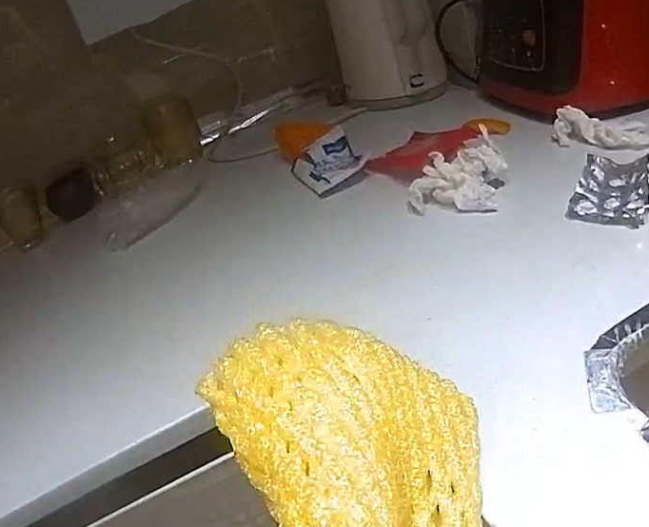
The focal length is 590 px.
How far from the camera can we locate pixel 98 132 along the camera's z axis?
0.800 m

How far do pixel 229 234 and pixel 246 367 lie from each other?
1.449ft

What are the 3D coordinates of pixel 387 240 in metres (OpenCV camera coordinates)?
(0.051, -0.020, 0.477)

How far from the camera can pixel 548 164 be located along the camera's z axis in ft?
1.742

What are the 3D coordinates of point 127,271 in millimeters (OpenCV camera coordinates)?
(-198, 2, 572)

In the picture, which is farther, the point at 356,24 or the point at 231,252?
the point at 356,24

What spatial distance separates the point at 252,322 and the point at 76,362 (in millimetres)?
163

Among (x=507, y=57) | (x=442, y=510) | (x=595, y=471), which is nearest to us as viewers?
(x=442, y=510)

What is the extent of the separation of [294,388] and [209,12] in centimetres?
79.5

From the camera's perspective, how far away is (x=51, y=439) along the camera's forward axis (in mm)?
383

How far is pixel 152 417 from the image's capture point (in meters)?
0.370

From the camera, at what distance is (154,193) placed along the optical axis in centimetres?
74.9

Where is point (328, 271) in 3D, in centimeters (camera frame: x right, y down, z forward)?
(0.3, 0.6, 46.2)

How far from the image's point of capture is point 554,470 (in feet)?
0.841

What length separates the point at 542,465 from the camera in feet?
0.854

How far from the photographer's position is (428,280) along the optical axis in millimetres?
415

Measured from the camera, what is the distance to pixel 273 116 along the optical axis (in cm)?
87.5

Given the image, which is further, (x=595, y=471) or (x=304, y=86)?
(x=304, y=86)

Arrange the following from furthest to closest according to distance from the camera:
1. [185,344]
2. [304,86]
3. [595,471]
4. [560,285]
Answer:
[304,86] > [185,344] > [560,285] > [595,471]

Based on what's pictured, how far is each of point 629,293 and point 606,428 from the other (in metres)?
0.119

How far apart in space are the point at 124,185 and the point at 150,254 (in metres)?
0.245

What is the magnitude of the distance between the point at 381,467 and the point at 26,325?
54.3cm

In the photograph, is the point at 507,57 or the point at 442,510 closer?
the point at 442,510
